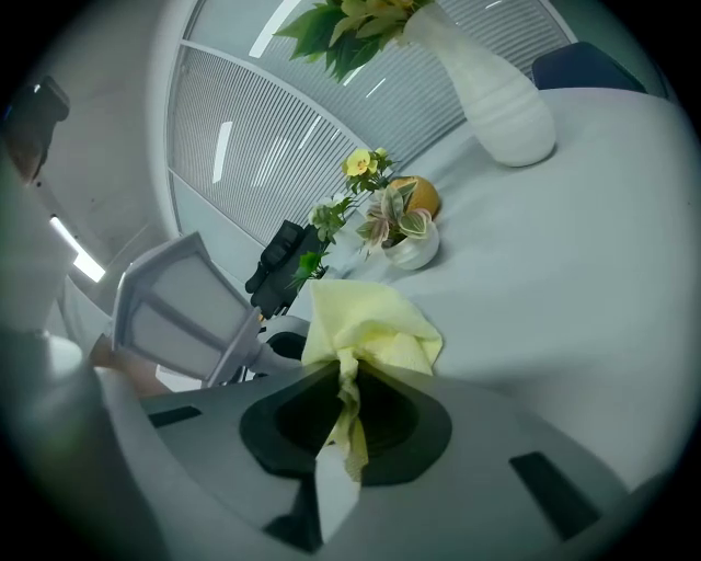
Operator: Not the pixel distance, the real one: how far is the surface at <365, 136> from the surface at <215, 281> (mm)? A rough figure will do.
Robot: 816
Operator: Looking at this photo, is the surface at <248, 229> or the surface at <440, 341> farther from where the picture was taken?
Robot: surface at <248, 229>
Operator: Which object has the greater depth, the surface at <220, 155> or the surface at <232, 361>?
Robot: surface at <220, 155>
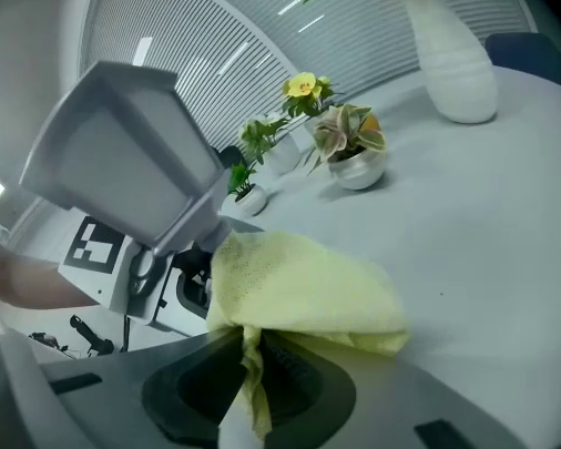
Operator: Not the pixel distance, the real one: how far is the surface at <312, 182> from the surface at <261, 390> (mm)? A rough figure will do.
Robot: 273
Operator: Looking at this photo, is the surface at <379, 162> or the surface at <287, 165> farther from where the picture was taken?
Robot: surface at <287, 165>
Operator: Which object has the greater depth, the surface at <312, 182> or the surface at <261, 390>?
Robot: surface at <312, 182>
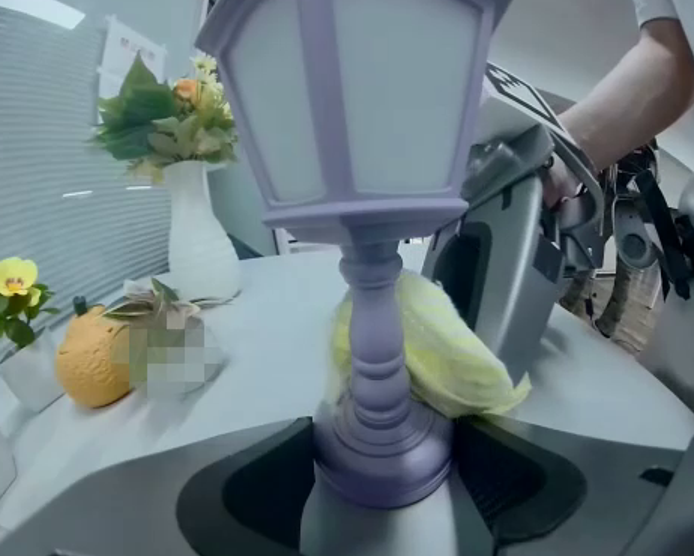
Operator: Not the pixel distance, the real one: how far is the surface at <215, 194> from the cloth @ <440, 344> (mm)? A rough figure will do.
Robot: 2204
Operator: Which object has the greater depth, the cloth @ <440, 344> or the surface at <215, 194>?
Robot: surface at <215, 194>
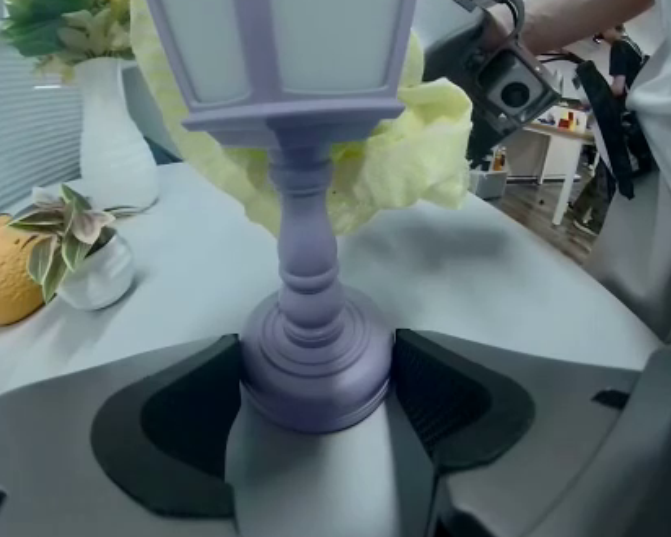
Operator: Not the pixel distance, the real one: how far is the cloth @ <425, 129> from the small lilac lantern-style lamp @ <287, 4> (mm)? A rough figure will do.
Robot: 63
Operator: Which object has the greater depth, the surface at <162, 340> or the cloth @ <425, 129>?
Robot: surface at <162, 340>
